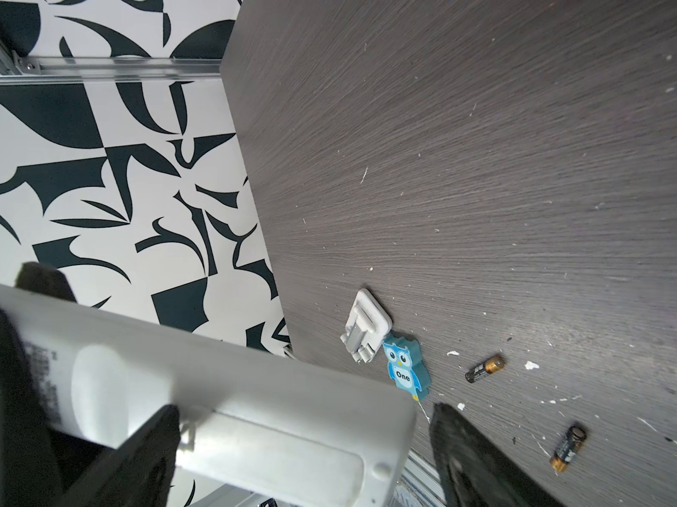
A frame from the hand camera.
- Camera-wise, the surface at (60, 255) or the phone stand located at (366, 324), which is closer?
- The phone stand located at (366, 324).
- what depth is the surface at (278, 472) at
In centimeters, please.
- 9.0 centimeters.
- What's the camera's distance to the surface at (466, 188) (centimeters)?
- 26.0 centimeters.
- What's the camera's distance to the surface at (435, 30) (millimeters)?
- 245 millimeters.
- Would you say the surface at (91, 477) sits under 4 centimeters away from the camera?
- No.
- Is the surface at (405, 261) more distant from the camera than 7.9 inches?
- Yes.
